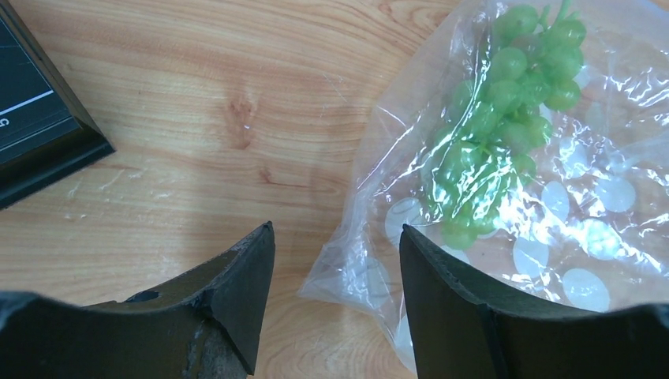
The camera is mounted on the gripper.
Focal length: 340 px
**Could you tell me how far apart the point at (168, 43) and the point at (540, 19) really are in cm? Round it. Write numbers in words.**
Twenty centimetres

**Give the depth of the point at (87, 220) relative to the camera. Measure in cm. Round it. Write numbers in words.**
Fifteen centimetres

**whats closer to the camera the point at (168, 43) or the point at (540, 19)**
The point at (168, 43)

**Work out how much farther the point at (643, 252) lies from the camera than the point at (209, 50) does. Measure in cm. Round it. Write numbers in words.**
Seven centimetres

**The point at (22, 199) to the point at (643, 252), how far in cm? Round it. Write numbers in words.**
Thirty-seven centimetres

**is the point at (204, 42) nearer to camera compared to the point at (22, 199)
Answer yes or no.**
No

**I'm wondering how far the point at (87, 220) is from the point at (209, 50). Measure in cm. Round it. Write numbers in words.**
Ten centimetres

